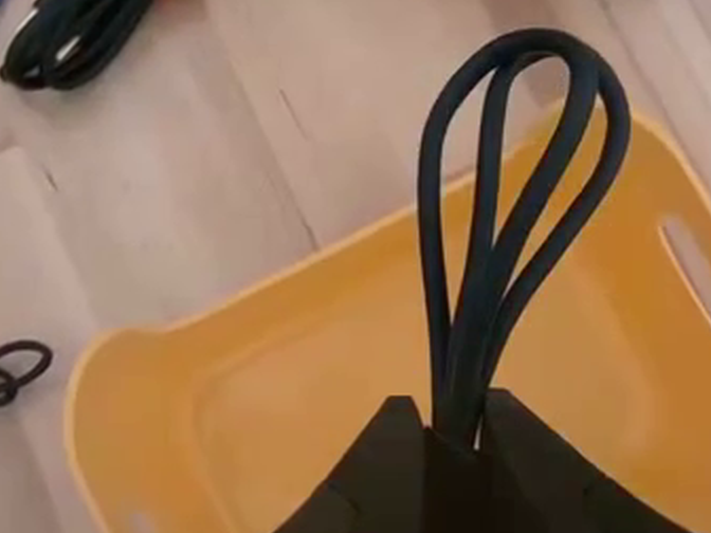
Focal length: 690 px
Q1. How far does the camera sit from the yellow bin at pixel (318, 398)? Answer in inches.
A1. 10.7 in.

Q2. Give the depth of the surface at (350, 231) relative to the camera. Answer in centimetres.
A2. 28.7 cm.

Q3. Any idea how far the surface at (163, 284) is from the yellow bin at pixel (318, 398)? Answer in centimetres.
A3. 7.8 cm.

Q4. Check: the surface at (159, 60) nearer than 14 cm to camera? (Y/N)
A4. N.

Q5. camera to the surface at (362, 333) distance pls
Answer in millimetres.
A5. 277 mm.

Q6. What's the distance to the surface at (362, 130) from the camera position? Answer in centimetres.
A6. 29.5 cm.

